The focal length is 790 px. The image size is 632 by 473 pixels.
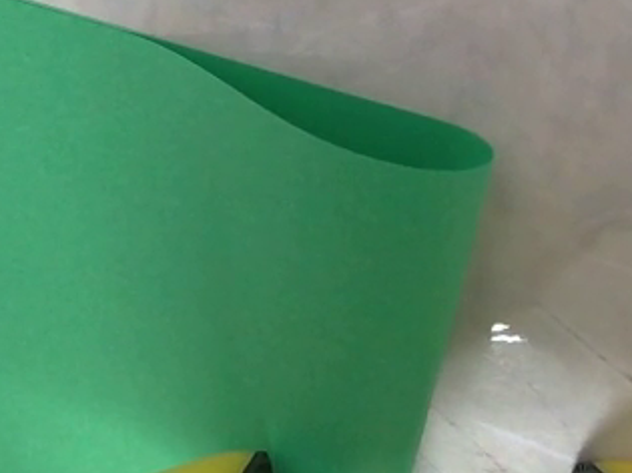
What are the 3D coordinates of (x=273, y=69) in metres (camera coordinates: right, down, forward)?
(-0.004, -0.016, 0.078)

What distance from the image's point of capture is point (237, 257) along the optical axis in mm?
88

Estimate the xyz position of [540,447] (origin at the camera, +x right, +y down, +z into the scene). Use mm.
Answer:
(25, 24, 87)

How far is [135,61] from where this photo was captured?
3.25 inches

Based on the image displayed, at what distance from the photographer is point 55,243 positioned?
98 millimetres

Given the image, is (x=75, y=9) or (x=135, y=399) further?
(x=135, y=399)

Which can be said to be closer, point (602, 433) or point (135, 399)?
point (602, 433)

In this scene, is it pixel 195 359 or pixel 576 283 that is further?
pixel 195 359

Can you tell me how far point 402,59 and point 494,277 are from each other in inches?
0.95

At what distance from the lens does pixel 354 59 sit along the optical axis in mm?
74

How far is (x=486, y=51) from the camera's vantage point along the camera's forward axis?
0.069 metres

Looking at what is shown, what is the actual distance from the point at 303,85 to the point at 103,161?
26mm

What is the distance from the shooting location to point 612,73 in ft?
0.215

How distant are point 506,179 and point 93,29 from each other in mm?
45

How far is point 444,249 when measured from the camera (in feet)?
0.259

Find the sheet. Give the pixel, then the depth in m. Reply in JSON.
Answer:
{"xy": [89, 275], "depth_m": 0.099}

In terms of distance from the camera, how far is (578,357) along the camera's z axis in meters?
0.080

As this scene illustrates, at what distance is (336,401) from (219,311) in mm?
17
